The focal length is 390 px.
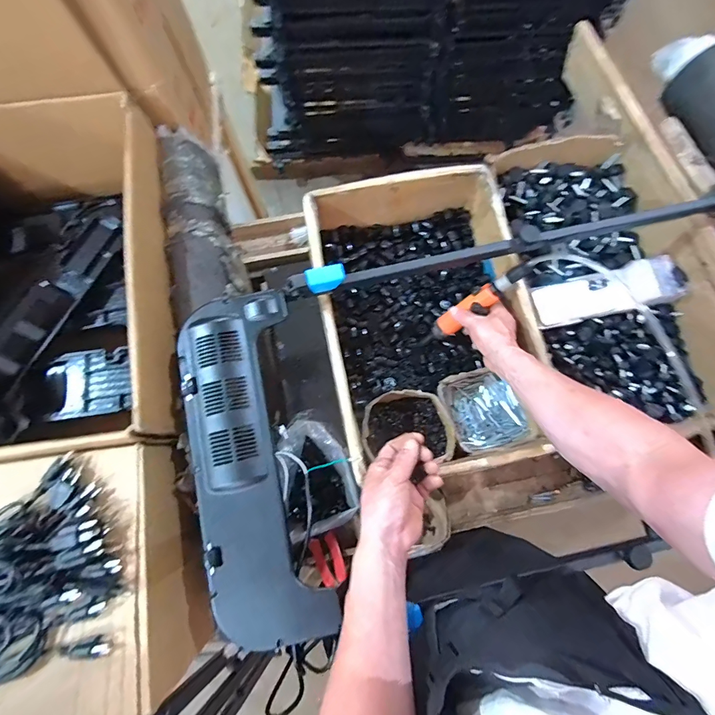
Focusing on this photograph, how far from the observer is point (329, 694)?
1.203 ft

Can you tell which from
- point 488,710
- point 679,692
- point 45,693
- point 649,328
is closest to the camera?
point 679,692

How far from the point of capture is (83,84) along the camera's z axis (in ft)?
2.351

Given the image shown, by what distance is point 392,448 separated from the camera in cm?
54.2

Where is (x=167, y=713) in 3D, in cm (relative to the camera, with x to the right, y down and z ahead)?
(-26.6, 49.8, 54.2)

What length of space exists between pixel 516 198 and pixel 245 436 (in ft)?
2.318

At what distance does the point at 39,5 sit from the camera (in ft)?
2.032

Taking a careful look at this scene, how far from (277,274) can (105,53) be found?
43.5 cm

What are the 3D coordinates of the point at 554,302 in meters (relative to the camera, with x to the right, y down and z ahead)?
(0.382, -0.107, 0.752)

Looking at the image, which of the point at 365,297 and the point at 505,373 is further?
the point at 365,297

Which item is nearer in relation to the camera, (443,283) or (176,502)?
(176,502)

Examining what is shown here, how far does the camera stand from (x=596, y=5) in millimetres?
1145

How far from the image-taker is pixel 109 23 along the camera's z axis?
1.825 ft

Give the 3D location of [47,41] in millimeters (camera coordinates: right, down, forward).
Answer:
(-524, -535, 655)

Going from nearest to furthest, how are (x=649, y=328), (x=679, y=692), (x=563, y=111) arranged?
(x=679, y=692), (x=649, y=328), (x=563, y=111)

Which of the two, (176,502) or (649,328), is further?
(649,328)

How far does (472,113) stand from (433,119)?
36.3 cm

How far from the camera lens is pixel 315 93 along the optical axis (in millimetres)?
1453

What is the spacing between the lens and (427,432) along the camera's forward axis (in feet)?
2.435

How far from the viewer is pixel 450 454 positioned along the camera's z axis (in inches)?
26.67

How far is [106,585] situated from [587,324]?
0.892 metres

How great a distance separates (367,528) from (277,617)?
18.4 cm

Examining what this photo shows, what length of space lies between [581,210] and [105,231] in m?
0.954
